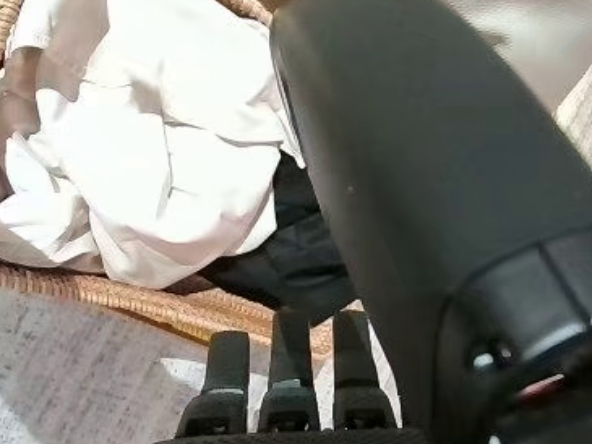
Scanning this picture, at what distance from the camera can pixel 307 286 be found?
560mm

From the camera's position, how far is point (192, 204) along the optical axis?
1.558ft

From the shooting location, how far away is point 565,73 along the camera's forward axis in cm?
54.3

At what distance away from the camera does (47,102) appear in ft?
1.450

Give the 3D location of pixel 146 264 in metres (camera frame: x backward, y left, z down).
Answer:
(-0.476, 0.140, 0.041)

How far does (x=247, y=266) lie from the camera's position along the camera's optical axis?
55.3 cm

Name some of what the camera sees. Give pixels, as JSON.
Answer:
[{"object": "basket", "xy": [90, 286]}, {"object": "white garment", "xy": [154, 148]}]

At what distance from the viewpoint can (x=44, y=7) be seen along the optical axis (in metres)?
0.415

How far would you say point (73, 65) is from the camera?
1.491 ft

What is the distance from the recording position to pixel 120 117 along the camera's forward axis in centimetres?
46.7
